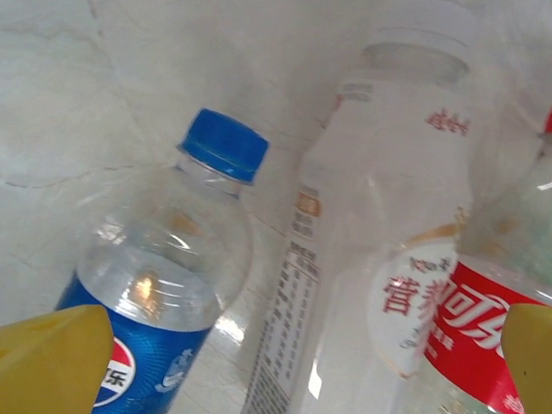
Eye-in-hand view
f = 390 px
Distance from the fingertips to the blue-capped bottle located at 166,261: 68 millimetres.
